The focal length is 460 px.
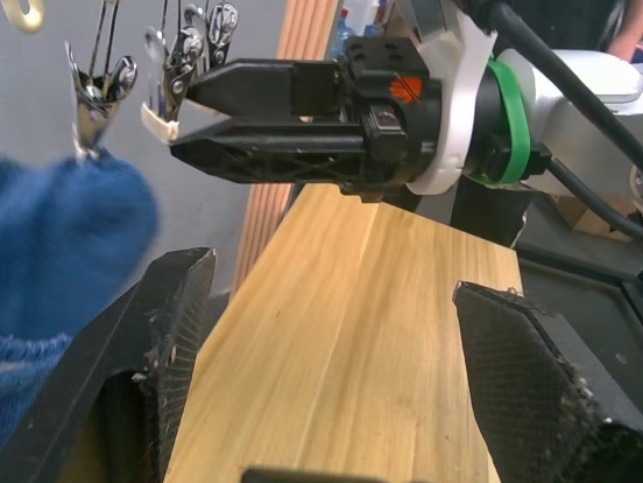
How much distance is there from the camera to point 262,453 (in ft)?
0.97

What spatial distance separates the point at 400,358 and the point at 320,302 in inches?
3.30

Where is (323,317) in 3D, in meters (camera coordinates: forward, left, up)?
(0.398, -0.001, -0.066)

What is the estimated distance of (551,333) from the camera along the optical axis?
73 millimetres

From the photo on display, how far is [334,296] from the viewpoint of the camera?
42.3 cm

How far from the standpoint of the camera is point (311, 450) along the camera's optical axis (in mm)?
307

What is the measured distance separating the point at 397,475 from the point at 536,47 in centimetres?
27.5

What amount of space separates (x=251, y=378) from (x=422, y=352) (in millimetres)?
155

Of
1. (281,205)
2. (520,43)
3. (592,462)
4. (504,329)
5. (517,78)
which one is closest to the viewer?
(592,462)

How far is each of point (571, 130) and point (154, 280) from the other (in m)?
0.19

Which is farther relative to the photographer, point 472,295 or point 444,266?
point 444,266

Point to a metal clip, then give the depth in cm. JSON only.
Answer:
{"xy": [178, 63], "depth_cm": 17.8}

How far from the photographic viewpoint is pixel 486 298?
0.09 meters

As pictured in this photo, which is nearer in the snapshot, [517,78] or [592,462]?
[592,462]

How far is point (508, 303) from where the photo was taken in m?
0.08

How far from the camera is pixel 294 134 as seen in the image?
0.525 ft

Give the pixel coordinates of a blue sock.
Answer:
[44, 242]

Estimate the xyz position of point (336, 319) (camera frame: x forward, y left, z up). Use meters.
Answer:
(0.401, -0.012, -0.068)

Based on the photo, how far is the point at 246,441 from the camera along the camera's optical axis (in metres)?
0.30
